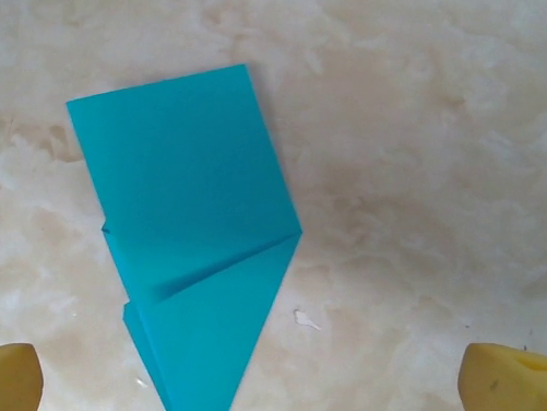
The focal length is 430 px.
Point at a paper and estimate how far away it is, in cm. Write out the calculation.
Pixel: (188, 255)
Edges: (161, 82), (240, 382)
Size in the image = √((240 − 161)² + (382 − 82)²) = 310 px
Actual size ≈ 16.0 cm
Distance from the camera = focal length × actual size / size in the image = 430 × 16.0 / 310 = 22.2 cm
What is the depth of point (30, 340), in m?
0.23
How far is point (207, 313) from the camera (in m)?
0.21
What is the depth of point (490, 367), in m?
0.08
